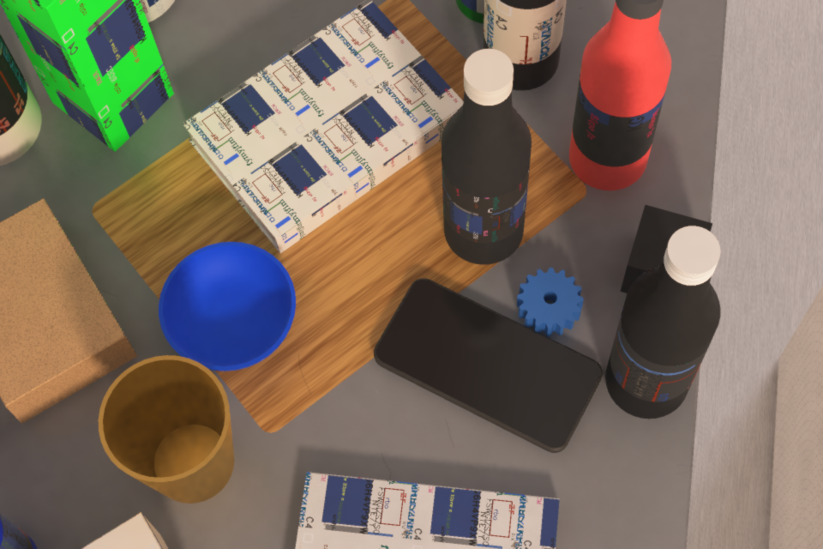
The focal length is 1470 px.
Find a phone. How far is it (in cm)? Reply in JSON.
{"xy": [489, 364], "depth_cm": 104.9}
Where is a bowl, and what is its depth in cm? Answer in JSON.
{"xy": [227, 305], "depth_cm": 107.8}
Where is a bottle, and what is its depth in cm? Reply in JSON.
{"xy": [620, 96], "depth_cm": 97.9}
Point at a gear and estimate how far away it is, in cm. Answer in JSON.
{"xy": [552, 292], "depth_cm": 106.1}
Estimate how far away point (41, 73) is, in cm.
110.1
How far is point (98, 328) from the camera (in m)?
1.034
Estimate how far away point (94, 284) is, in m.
1.053
